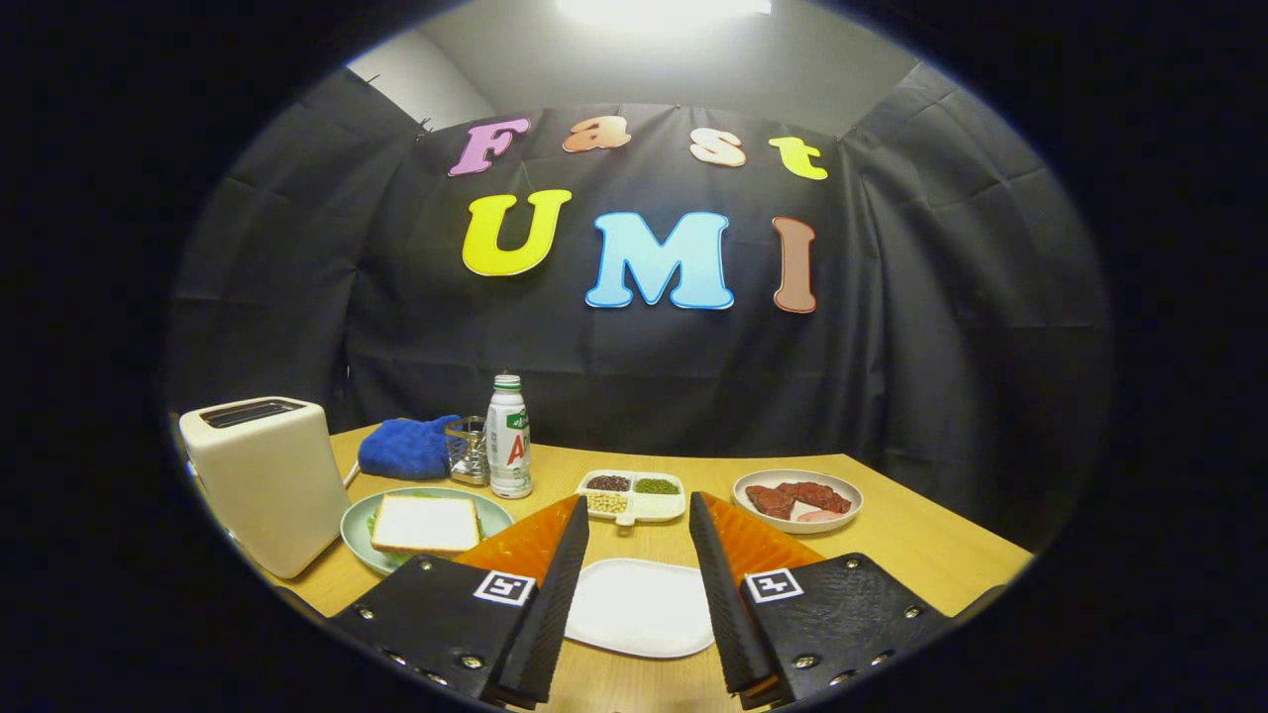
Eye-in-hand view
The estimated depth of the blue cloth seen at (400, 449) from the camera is forty-one centimetres.
